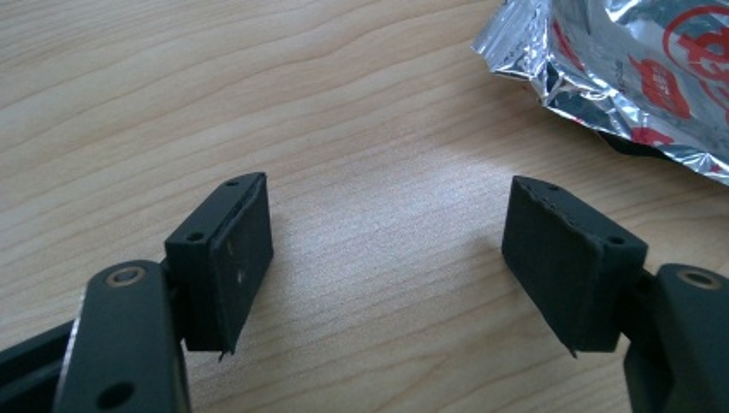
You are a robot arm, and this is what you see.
Query: How far off is the foil packet located at x=635, y=78 from whoever took this picture, in centimeters? Answer in JSON.
Result: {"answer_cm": 12.3}
Query: Check: point x=49, y=250 nearer than 6 cm to camera? Answer in JSON.
Result: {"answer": false}
Query: Distance of point x=671, y=86 from the lens, in centimeters? Answer in JSON.
Result: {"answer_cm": 12.5}
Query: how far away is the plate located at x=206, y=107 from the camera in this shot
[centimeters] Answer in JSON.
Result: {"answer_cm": null}
